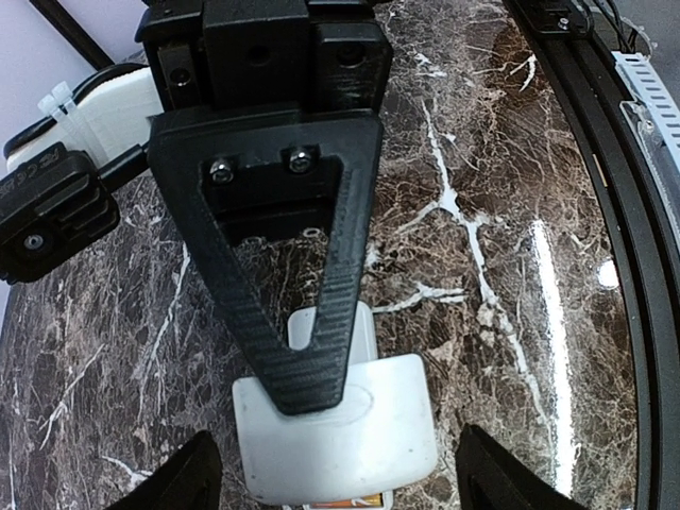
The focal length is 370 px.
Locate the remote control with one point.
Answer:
(364, 338)

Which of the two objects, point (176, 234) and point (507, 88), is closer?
point (507, 88)

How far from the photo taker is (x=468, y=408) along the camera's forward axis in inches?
7.57

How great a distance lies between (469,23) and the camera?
308mm

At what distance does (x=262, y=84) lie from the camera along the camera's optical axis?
89 mm

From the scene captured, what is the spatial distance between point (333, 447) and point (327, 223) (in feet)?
0.23

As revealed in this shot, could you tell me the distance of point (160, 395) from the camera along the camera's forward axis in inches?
10.08

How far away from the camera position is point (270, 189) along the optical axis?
0.10 m

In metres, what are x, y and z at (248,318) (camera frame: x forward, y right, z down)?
(0.082, -0.019, 0.014)

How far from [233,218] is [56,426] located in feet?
1.19

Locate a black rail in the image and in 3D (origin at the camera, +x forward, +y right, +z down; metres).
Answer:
(627, 213), at (0.198, 0.210, -0.031)

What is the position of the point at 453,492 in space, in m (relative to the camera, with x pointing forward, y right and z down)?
(0.175, 0.072, 0.139)

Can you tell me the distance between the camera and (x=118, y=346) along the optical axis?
0.29 metres

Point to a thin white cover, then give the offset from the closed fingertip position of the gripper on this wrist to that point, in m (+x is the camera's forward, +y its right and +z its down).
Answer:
(351,425), offset (-0.014, 0.002, -0.015)

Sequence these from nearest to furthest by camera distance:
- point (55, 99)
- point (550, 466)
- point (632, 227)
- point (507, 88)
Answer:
1. point (55, 99)
2. point (550, 466)
3. point (632, 227)
4. point (507, 88)

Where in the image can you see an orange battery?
[347, 504]

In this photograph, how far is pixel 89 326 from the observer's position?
0.31 m

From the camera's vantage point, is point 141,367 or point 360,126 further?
point 141,367

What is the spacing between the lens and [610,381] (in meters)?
0.17

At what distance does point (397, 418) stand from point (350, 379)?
1.5cm

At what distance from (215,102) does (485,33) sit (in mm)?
332
